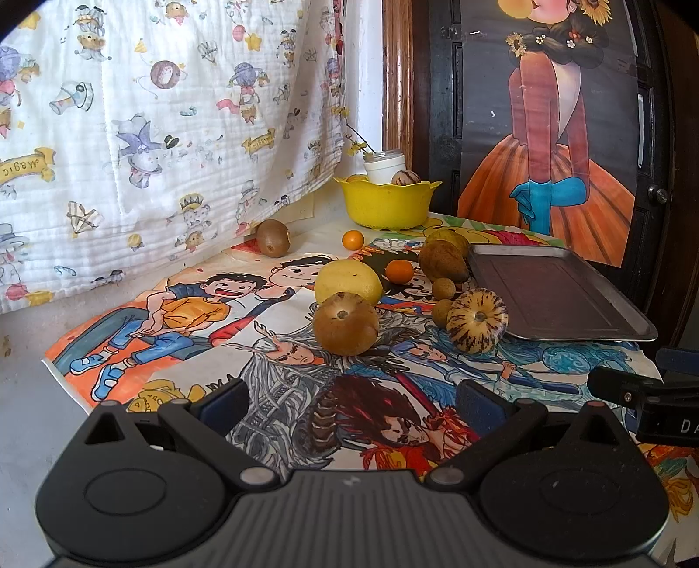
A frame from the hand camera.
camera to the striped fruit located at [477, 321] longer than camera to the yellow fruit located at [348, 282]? no
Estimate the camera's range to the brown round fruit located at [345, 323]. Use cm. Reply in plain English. Relative to the camera, the brown round fruit located at [345, 323] sits at a depth of 22.9 cm.
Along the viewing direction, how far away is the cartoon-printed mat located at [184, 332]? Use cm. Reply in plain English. The z-distance from the camera to the cartoon-printed mat located at [184, 332] is 26.7 cm.
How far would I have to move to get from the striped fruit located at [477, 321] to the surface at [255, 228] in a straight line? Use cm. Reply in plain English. The distance separating the striped fruit located at [477, 321] and the surface at [255, 228] is roughly 36.0 cm.
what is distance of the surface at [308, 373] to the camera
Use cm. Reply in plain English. The depth of the surface at [308, 373] is 22.1 cm.
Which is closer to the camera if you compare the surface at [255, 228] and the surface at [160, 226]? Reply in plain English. In the comparison between the surface at [255, 228] and the surface at [160, 226], the closer to the camera is the surface at [160, 226].
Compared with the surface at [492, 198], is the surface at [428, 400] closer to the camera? yes
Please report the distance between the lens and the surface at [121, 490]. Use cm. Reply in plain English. The image puts the surface at [121, 490] at a depth of 4.4 cm.
